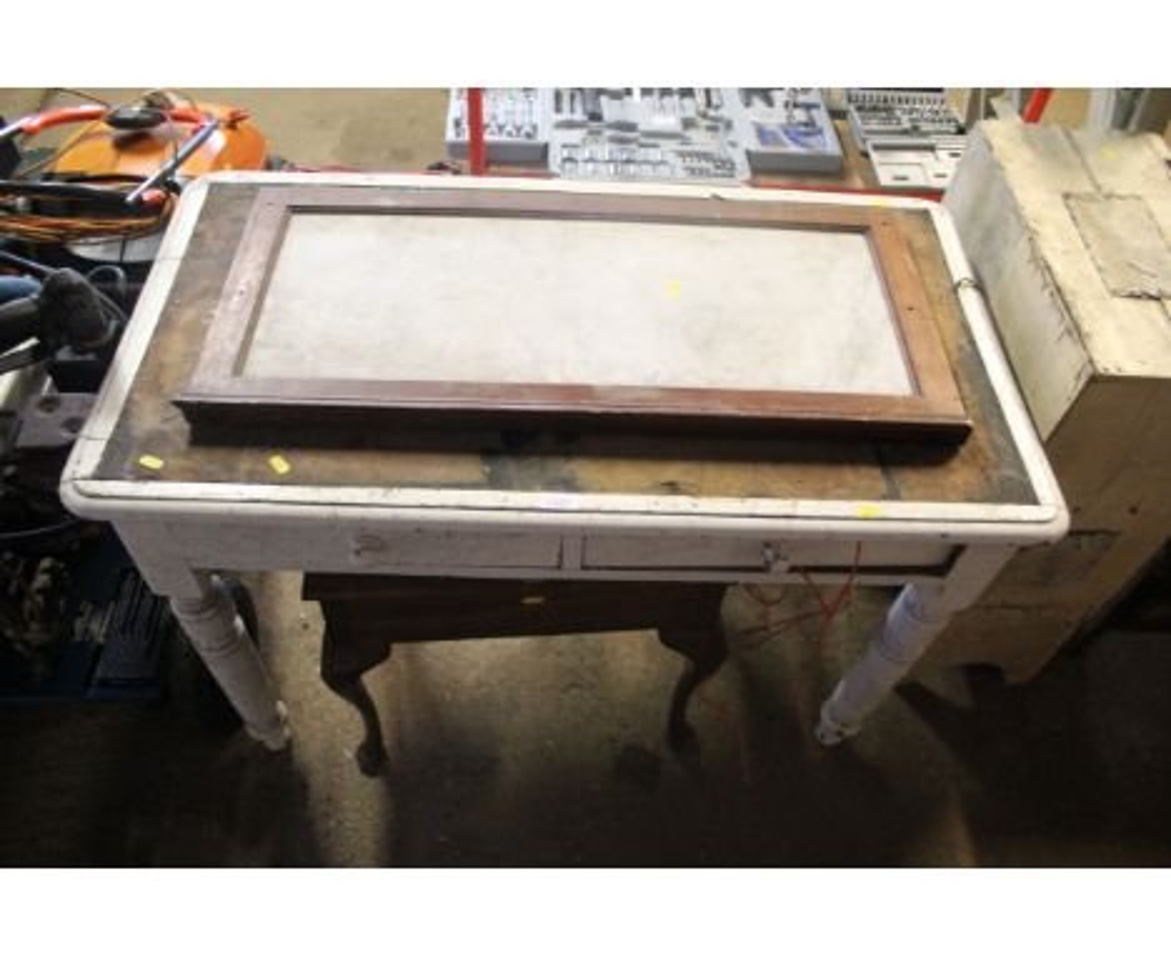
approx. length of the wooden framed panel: 85 cm
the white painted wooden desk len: 109 cm
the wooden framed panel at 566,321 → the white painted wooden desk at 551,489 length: 24 cm
